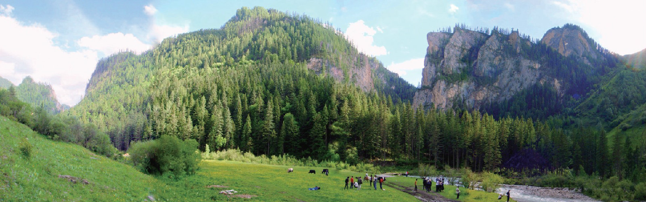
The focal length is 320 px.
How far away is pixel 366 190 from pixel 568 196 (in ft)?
137

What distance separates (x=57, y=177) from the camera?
18797 millimetres

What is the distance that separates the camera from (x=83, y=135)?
49.4 metres

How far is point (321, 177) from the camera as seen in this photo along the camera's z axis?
52750 millimetres

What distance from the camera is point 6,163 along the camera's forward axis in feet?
53.5

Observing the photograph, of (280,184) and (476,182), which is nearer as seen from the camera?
(280,184)

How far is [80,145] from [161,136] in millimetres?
14444

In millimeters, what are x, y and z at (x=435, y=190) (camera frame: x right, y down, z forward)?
(17416, 13740, 48719)

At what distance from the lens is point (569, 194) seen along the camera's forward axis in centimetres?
5962

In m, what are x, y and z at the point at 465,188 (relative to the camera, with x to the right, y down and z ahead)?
(22.87, 13.98, 50.72)

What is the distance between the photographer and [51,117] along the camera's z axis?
4906cm

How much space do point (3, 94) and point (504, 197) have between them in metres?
83.5

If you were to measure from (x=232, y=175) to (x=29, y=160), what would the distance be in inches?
1107

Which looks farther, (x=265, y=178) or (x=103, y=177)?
(x=265, y=178)

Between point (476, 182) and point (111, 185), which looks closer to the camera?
point (111, 185)

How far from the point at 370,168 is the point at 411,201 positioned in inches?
1769

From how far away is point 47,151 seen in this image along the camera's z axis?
85.6 feet

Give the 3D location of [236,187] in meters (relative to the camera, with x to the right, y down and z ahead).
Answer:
(-9.40, 9.40, 34.25)

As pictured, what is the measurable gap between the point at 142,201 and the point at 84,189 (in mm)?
3295

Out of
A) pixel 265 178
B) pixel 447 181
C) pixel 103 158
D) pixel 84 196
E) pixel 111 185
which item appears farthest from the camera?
pixel 447 181

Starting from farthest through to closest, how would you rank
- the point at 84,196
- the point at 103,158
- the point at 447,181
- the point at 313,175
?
the point at 447,181 > the point at 313,175 > the point at 103,158 > the point at 84,196

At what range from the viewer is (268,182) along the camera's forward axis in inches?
1634

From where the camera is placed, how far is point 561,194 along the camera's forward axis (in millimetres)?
60125
